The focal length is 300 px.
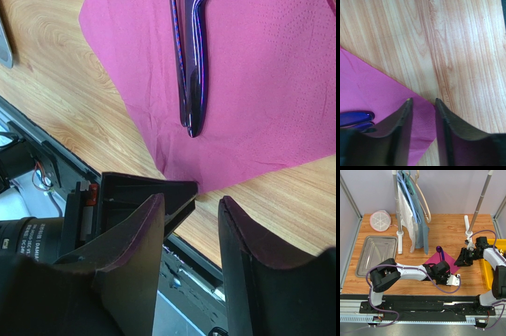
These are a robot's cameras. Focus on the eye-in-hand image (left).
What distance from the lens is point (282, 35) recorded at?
15.4 cm

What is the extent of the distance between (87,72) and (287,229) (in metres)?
0.257

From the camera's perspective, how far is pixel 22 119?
2.091ft

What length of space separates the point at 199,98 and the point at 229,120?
0.088 feet

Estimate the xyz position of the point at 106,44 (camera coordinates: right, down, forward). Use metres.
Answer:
(-0.055, -0.112, 0.277)

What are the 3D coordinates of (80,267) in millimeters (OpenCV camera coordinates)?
(-18, 21, 64)

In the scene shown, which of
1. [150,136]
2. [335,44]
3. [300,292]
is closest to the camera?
[300,292]

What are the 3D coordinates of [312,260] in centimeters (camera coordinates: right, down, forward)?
(1.9, 1.2, 3.9)

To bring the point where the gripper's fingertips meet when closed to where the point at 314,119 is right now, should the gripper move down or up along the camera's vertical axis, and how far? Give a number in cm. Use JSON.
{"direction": "up", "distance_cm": 4.4}

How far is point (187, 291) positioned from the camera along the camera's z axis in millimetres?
391

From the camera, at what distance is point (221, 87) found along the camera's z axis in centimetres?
20.1

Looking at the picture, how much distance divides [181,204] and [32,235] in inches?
4.47

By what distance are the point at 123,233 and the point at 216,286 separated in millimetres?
272

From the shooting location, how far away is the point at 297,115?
16.7 cm

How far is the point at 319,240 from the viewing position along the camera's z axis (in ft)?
0.651

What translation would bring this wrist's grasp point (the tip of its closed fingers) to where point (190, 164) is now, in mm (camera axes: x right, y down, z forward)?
(9, -20, 115)

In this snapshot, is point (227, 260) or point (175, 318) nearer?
point (227, 260)

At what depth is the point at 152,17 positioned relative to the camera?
0.219 m

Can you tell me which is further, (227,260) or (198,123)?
(198,123)

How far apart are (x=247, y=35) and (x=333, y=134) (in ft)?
0.244

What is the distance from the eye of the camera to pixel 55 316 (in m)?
0.047

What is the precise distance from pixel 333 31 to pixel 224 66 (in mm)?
70

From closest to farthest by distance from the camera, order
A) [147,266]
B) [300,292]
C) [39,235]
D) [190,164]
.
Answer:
1. [300,292]
2. [147,266]
3. [39,235]
4. [190,164]

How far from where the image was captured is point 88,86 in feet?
1.128

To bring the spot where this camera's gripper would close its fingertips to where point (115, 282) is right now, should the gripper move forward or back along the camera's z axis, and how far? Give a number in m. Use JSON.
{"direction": "back", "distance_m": 0.082}

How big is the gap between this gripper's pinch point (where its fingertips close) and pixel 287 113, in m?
0.080

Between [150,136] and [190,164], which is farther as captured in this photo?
[150,136]
